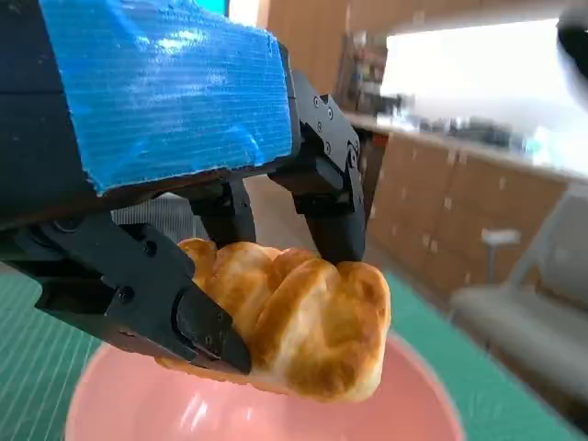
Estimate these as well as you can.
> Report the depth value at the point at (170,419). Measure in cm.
It's 22.7 cm away.
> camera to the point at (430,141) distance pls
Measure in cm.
217.5 cm from the camera.
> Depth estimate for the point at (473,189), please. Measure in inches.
I'd say 73.6 in.
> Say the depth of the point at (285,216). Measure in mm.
Close to 2903 mm.
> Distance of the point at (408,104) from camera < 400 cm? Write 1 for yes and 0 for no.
1
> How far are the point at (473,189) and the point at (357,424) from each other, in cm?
roughly 188.1 cm
